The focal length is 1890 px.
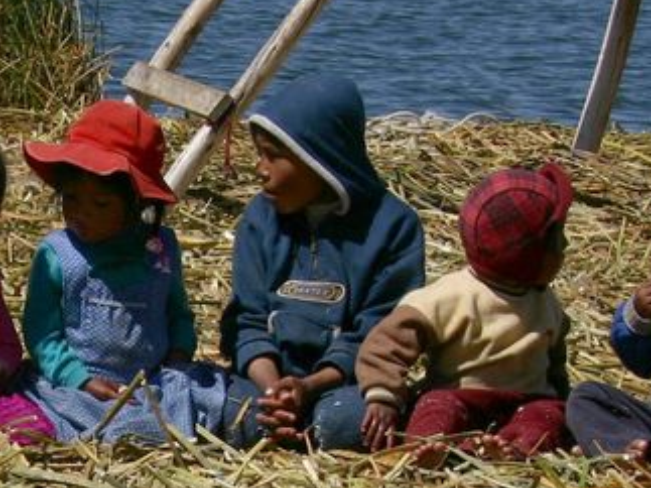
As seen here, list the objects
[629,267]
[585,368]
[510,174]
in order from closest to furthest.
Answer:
[510,174]
[585,368]
[629,267]

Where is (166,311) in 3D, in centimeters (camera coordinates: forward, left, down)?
(514, 43, 18)

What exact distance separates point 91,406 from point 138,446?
0.22 meters

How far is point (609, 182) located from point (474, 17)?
658 inches

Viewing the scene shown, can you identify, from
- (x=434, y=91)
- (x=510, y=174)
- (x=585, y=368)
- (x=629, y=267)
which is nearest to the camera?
(x=510, y=174)

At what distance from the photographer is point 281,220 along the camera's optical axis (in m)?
5.16

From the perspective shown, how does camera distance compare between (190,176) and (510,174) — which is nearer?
(510,174)

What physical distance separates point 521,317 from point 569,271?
1868 mm

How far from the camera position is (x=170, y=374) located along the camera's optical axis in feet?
16.5

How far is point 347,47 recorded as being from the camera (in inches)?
793

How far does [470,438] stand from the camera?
187 inches

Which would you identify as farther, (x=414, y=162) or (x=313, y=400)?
(x=414, y=162)

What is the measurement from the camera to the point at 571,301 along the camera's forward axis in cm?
637

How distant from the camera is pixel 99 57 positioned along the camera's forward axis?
9.43 meters

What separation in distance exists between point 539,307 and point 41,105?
4.61 m

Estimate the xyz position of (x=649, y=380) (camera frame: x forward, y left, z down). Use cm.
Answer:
(542, -93, 39)

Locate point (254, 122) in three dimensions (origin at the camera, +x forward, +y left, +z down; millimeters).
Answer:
(5015, 188, -324)

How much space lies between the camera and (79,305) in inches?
198

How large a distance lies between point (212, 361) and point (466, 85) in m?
12.3

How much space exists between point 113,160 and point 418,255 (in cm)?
87

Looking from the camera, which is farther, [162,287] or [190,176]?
[190,176]

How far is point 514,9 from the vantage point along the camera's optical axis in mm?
26036

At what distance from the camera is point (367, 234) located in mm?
5120
